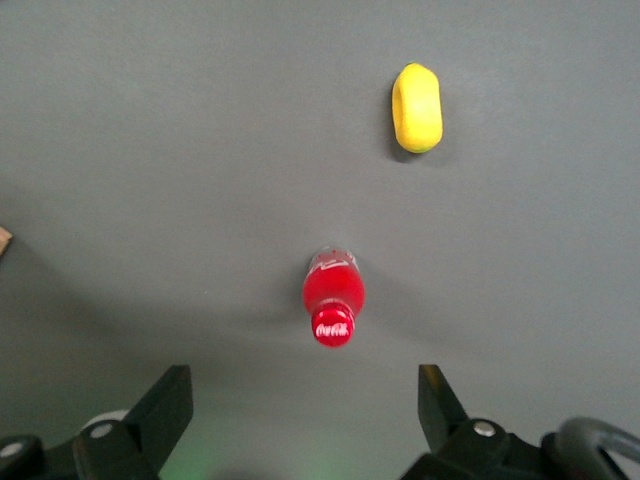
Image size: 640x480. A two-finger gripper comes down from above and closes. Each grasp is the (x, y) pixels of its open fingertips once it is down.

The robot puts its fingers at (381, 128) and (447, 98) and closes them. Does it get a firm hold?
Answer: Yes

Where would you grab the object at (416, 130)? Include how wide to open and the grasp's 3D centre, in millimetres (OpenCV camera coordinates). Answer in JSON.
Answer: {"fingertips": [[384, 113], [442, 108]], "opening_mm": 59, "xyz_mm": [90, -131, 390]}

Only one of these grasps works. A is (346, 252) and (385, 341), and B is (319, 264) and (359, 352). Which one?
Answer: B

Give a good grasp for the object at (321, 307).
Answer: [[295, 290], [367, 330]]

